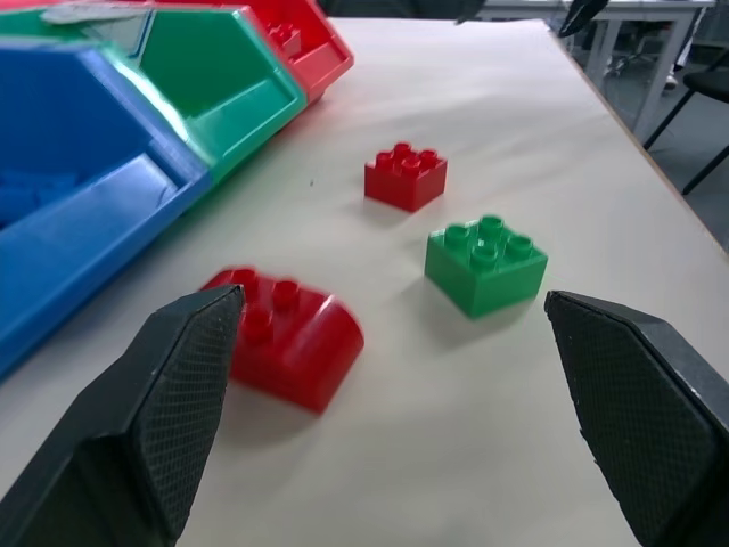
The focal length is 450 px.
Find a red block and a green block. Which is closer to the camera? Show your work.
Red block: at (300, 342), depth ≈ 12.9 cm
Green block: at (486, 267), depth ≈ 15.4 cm
Comparison: 12.9 < 15.4
Closer: red block
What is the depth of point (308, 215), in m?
0.22
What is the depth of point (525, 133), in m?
0.31
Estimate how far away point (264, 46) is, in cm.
27.3
